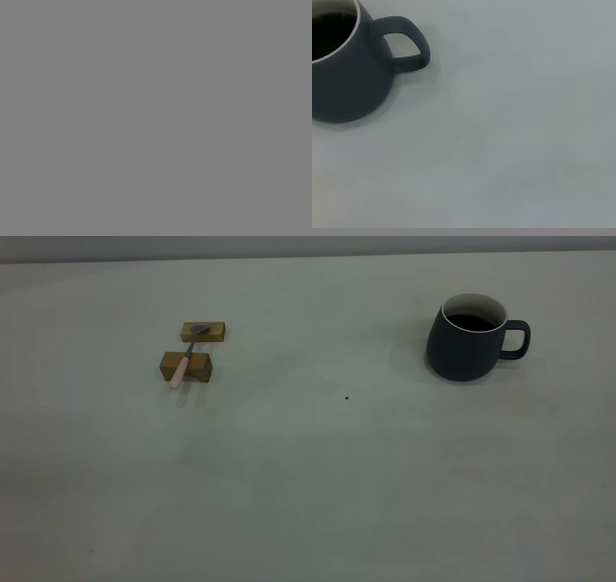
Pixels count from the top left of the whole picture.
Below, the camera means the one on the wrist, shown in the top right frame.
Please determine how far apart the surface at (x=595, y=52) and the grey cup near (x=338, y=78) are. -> roughly 22.0 cm
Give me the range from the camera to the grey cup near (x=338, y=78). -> roughly 52.5 cm
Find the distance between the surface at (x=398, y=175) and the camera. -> roughly 53.8 cm
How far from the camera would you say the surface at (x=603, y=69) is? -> roughly 56.4 cm
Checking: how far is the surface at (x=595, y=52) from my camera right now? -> roughly 57.4 cm
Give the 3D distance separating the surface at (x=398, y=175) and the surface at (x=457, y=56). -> roughly 12.3 cm
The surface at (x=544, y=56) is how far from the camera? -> roughly 57.9 cm
